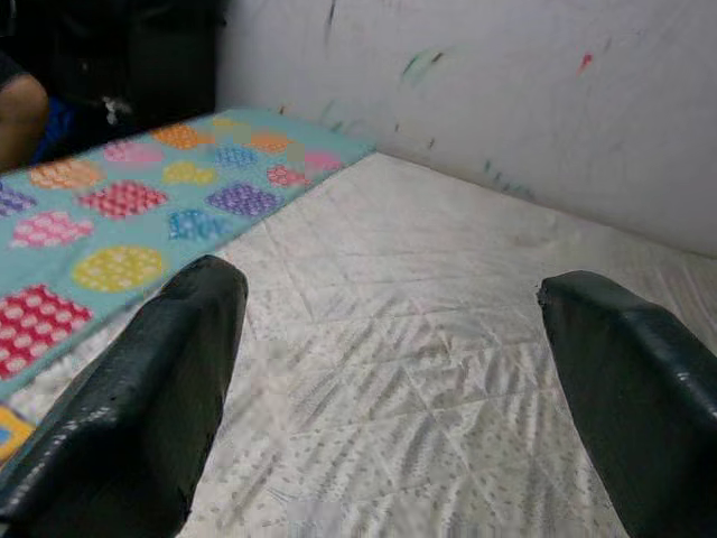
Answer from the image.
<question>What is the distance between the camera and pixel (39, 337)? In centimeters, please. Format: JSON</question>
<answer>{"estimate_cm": 60.8}</answer>
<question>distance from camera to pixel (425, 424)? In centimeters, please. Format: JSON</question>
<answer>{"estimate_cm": 59.8}</answer>
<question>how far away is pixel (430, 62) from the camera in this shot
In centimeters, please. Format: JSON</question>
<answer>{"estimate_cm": 133.3}</answer>
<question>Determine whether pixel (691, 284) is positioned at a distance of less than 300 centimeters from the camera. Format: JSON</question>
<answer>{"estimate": true}</answer>
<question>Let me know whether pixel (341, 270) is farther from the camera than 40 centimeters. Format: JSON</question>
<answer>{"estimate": true}</answer>
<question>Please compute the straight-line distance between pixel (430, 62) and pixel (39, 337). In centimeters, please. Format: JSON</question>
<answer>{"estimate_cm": 118.6}</answer>
